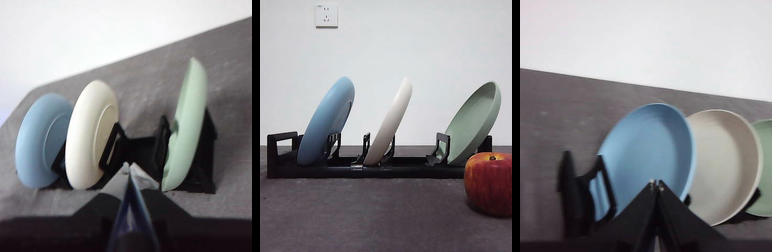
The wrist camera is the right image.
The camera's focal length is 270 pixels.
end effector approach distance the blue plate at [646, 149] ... 275 millimeters
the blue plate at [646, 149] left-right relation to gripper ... left
